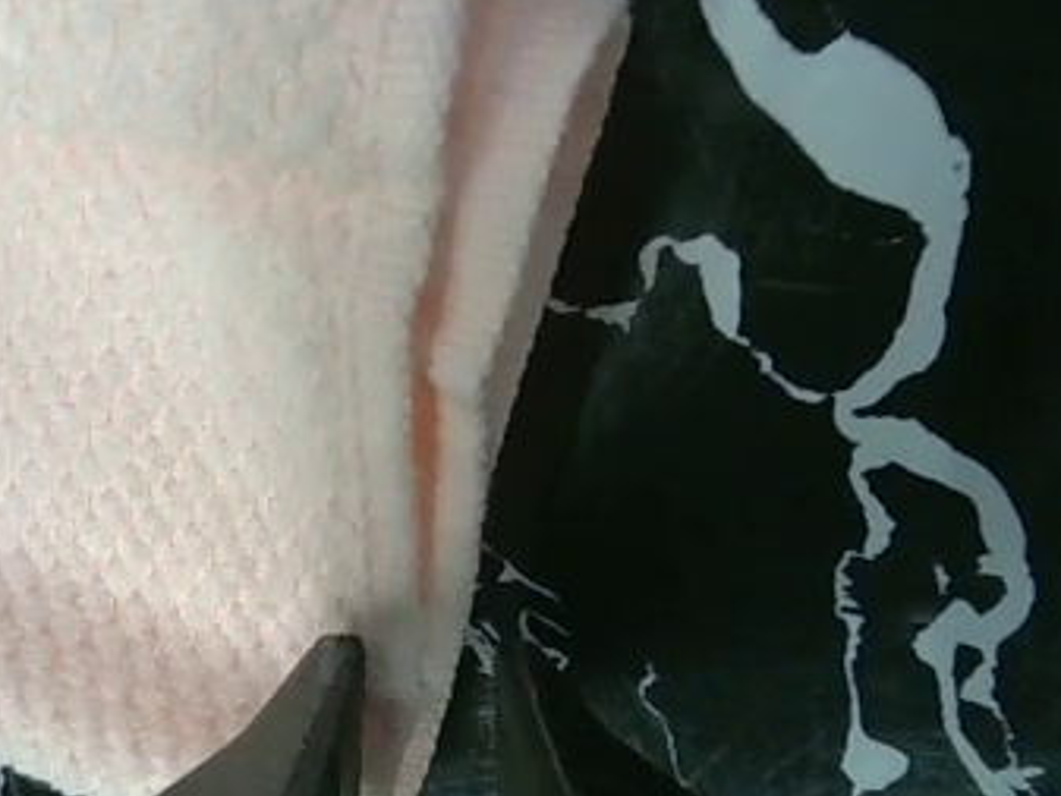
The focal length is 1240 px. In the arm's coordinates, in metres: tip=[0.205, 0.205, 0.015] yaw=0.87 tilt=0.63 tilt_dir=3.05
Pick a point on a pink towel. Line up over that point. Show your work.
Pink towel: pixel (4, 174)
Going straight down, the gripper lands at: (426, 671)
Gap right in the picture ≈ -0.045 m
Gap up in the picture ≈ 0.058 m
Picture right, in the arm's axes = (cos(yaw), sin(yaw)) = (cos(0.87), sin(0.87)) = (0.645, 0.764)
Picture up, in the arm's axes = (-sin(yaw), cos(yaw)) = (-0.764, 0.645)
Move = gap right × picture right + gap up × picture up = -0.045 × (0.645, 0.764) + 0.058 × (-0.764, 0.645) = (-0.073, 0.003) m
New position = tip + move = (0.205, 0.205) + (-0.073, 0.003) = (0.132, 0.208) m
Distance to move = √((-0.073)² + 0.003²) = 0.073 m
Lined up already (within 0.02 m)? 0.073 ≥ 0.02, so no
